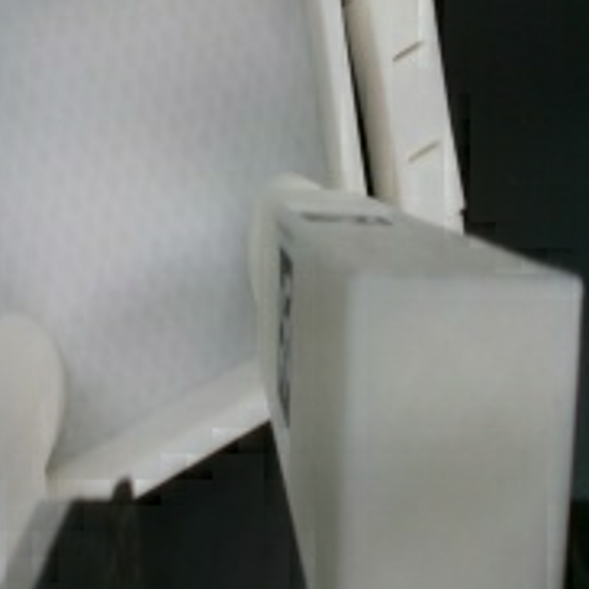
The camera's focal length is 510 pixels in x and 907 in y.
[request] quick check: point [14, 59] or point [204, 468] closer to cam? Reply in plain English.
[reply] Point [14, 59] is in front.
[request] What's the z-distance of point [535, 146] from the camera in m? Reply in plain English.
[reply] The camera is 0.211 m from point [535, 146].
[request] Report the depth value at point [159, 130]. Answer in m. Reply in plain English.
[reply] Maybe 0.183 m.
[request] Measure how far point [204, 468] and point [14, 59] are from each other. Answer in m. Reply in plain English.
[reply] Somewhere around 0.106 m.
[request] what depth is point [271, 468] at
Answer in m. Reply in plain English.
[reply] It's about 0.206 m away.
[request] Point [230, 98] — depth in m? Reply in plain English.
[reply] About 0.186 m from the camera.
